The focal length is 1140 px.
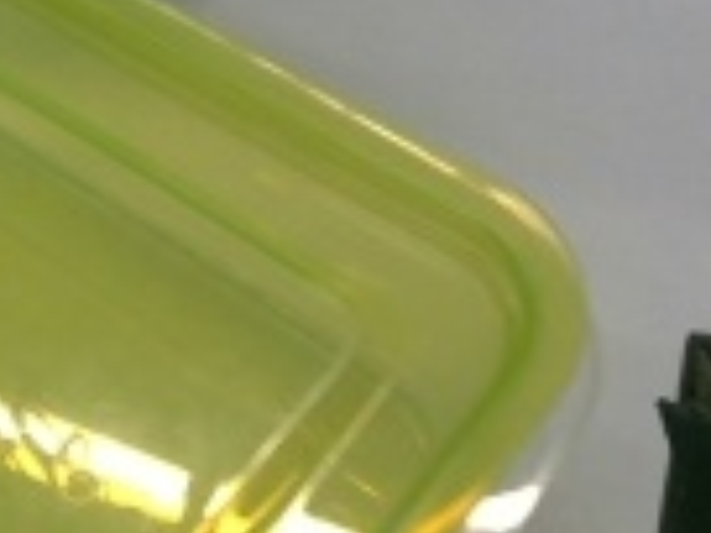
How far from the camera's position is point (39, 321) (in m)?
0.202

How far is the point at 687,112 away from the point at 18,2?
0.128 metres

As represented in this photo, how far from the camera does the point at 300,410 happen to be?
195 mm

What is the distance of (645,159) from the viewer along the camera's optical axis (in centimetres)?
22.6

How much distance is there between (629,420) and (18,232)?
114 mm

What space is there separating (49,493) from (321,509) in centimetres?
4.6

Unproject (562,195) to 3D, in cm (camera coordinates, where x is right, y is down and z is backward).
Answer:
(3.8, -1.3, -22.2)

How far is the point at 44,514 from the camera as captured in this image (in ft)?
0.609

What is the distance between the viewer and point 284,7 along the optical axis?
24.7 cm

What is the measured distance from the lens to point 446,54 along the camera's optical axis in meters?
0.239

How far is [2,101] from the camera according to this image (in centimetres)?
20.1

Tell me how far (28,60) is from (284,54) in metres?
0.062

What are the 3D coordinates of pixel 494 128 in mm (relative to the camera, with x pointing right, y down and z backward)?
(26, -27, -230)

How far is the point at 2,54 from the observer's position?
7.75 inches

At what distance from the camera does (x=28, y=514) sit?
0.185 m

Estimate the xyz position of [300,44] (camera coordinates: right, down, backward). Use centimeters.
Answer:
(-1.2, -4.6, -24.2)
